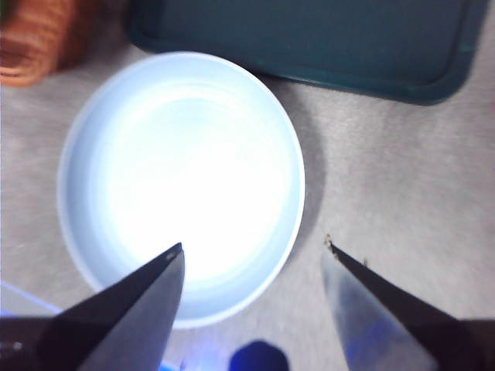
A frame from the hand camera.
Would the hand remain short of the blue plate at (182, 186) following a 10 in forward move along its axis? (Y/N)
N
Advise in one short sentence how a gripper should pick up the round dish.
Pinch it by the rim and keep it level as you lift.
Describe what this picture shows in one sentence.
A pale blue round plate sits on a grey surface in front of two dark gripper fingers, with part of a dark green tray-like object and a reddish-brown object at the top edge.
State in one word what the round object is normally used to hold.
Food
Left/right offset of the blue plate at (182, 186) with respect to the end effector? Give it in inches.
2.3 in to the left
